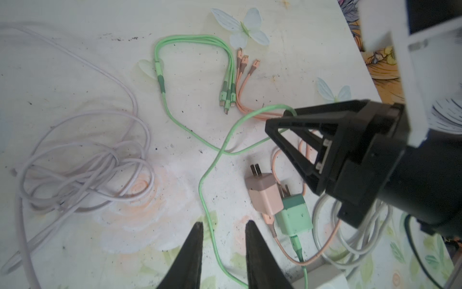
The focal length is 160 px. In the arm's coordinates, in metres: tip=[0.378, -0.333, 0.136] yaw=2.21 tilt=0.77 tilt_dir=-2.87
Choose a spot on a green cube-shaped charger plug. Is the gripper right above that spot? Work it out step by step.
Green cube-shaped charger plug: pixel (292, 218)
Where the gripper would land: (195, 204)
Error right in the image ≈ 0.132 m
Error up in the image ≈ -0.021 m
Image right, in the arm's axes = (cos(yaw), sin(yaw)) = (cos(2.21), sin(2.21)) = (-0.597, 0.803)
Image up, in the arm's axes = (-sin(yaw), cos(yaw)) = (-0.803, -0.597)
Move = error right × image right + error up × image up = 0.132 × (-0.597, 0.803) + (-0.021) × (-0.803, -0.597) = (-0.062, 0.119) m
New position = tip + move = (0.378, -0.333) + (-0.062, 0.119) = (0.316, -0.214) m
Length of the move = √((-0.062)² + 0.119²) = 0.134 m
Lined up (within 0.02 m)? 0.134 ≥ 0.02, so no
